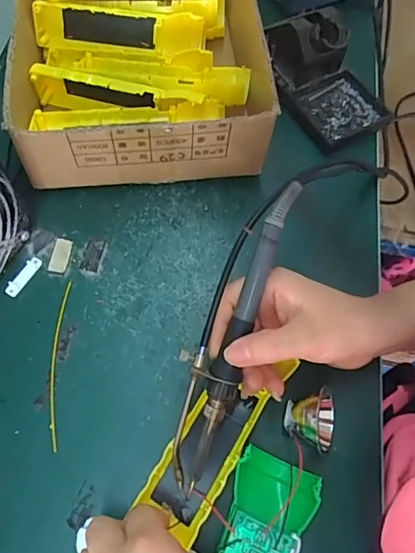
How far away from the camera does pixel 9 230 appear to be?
0.355 metres

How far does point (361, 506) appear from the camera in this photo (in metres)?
0.356

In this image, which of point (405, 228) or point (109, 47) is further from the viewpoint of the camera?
point (405, 228)

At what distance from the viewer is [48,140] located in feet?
1.133

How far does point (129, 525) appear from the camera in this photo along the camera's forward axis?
27.1 centimetres

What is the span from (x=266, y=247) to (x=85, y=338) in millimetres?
160

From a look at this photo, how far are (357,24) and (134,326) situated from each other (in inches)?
16.84

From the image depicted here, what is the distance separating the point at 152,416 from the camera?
0.350 meters

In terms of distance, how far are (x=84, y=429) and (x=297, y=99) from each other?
35.3cm

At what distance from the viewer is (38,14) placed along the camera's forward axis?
0.426 metres

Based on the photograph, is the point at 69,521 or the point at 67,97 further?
the point at 67,97

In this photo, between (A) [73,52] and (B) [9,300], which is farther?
(A) [73,52]

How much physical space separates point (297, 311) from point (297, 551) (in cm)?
14.0

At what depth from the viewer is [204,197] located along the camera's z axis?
1.395 ft

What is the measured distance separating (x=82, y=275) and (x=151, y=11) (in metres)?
0.267

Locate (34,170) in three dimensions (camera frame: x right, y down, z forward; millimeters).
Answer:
(-147, -90, 384)

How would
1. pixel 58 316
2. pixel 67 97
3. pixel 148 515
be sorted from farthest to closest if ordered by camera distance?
pixel 67 97
pixel 58 316
pixel 148 515

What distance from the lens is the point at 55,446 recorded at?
1.113 feet

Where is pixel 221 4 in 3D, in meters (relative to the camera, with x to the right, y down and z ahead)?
(0.014, -0.288, 0.481)

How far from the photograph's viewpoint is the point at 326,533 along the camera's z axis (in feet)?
1.125

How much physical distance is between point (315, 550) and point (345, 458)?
66 mm

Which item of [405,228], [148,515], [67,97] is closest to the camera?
[148,515]

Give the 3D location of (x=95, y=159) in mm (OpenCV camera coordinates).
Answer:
(-92, -96, 374)
